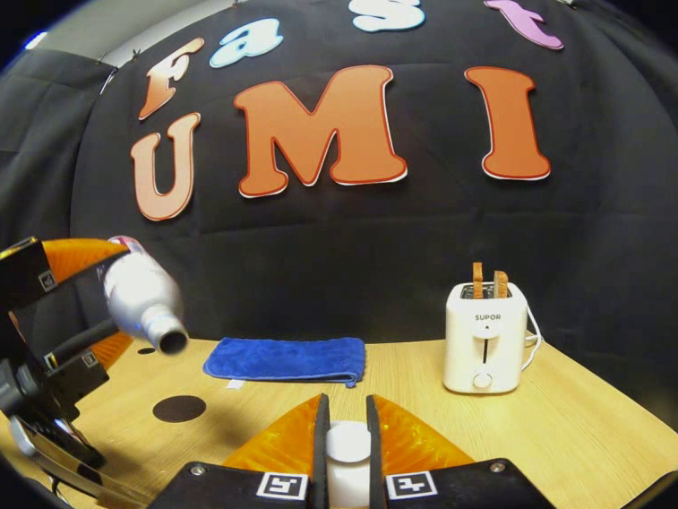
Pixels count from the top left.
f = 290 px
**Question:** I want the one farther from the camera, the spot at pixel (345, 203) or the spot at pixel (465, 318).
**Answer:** the spot at pixel (345, 203)

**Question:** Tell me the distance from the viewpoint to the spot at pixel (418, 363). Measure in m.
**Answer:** 0.505 m

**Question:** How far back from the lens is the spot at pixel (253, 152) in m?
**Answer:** 0.591 m

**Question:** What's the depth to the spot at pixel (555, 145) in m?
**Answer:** 0.433 m

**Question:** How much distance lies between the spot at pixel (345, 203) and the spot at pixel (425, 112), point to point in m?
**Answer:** 0.281 m

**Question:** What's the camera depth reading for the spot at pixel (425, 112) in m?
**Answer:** 0.500 m

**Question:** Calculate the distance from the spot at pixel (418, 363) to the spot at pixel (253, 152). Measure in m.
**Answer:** 0.621 m

